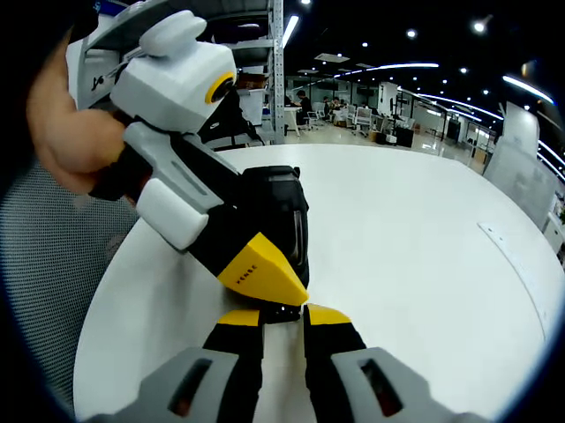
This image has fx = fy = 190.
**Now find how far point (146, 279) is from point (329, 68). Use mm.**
about 6699 millimetres

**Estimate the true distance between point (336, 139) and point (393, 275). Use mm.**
about 4076 millimetres

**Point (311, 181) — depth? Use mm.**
about 315 millimetres

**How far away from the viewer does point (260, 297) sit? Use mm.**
about 88 millimetres

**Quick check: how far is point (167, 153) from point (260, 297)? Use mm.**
about 89 millimetres

